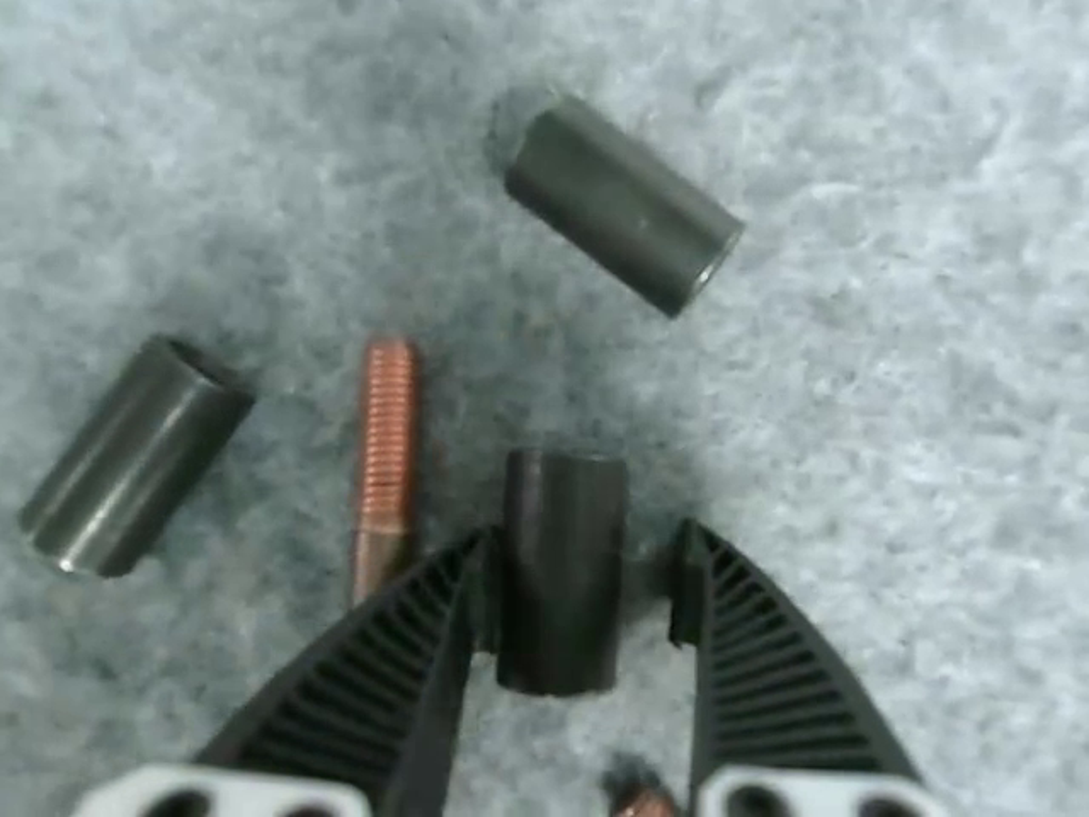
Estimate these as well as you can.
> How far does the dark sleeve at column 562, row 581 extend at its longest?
34 mm
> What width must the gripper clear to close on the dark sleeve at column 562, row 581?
17 mm
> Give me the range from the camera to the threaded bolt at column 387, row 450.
117 mm
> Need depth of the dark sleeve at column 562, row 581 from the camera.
109 mm
